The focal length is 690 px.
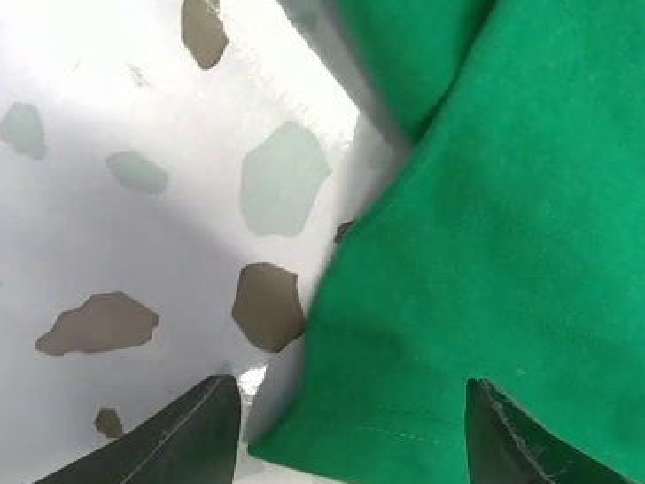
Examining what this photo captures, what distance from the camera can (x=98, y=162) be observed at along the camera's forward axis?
13.1 centimetres

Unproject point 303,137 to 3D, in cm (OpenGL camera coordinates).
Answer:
(-0.3, 2.1, -14.1)

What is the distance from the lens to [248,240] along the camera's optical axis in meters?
0.143

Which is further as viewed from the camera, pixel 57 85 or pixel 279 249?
pixel 279 249

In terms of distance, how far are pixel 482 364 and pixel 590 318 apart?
0.096 ft

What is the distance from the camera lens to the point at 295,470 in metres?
0.161

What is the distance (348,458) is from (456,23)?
0.328 feet

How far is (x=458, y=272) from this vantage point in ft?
0.504

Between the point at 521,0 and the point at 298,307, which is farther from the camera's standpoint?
the point at 298,307

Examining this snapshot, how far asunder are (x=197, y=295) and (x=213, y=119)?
3.5 cm

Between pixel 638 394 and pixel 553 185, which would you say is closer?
pixel 553 185

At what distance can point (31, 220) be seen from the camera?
13.0 centimetres

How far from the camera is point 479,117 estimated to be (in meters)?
0.135

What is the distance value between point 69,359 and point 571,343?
115 mm

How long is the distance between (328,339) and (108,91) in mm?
67

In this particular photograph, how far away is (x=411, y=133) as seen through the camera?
0.457 feet

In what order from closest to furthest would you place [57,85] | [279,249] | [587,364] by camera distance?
1. [57,85]
2. [279,249]
3. [587,364]

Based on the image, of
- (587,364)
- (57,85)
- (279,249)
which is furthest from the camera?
(587,364)

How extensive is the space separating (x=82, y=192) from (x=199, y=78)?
0.030 meters

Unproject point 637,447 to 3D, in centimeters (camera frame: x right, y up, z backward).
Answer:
(9.0, -5.9, -18.7)

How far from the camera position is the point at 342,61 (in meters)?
0.139

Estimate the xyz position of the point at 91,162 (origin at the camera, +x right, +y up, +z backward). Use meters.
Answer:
(-0.042, 0.014, -0.130)

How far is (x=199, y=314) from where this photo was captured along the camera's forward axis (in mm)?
144
